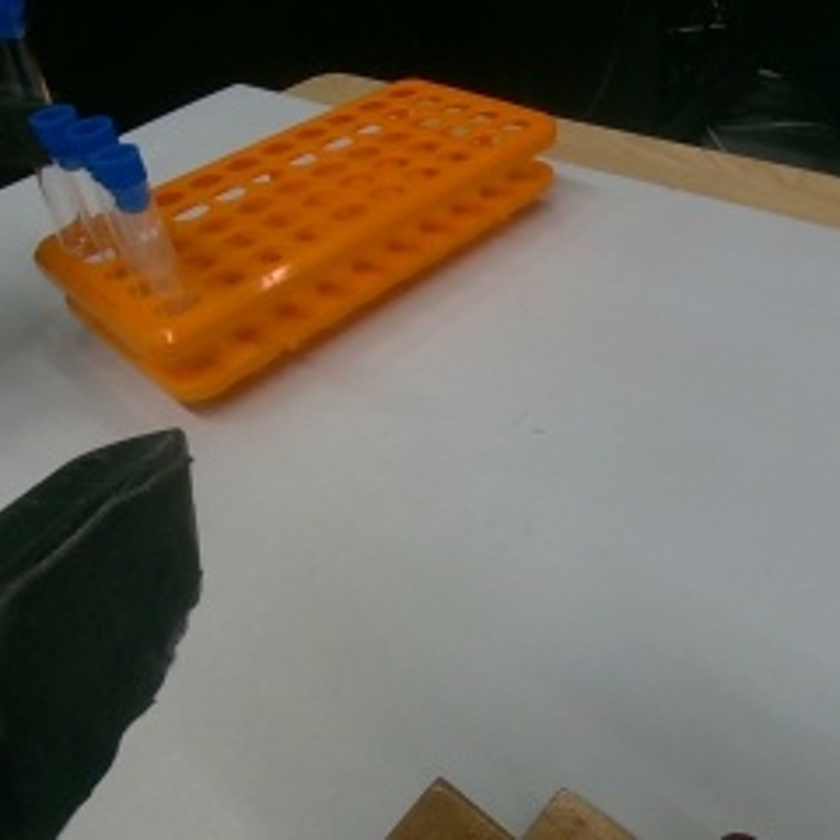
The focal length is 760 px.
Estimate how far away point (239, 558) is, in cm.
26.7
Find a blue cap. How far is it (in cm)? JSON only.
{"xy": [113, 166], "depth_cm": 25.4}
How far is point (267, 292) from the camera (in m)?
0.312
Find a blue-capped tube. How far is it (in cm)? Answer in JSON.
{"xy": [145, 246], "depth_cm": 28.0}
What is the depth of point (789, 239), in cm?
38.2
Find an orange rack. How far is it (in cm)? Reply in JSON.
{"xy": [309, 218], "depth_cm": 34.4}
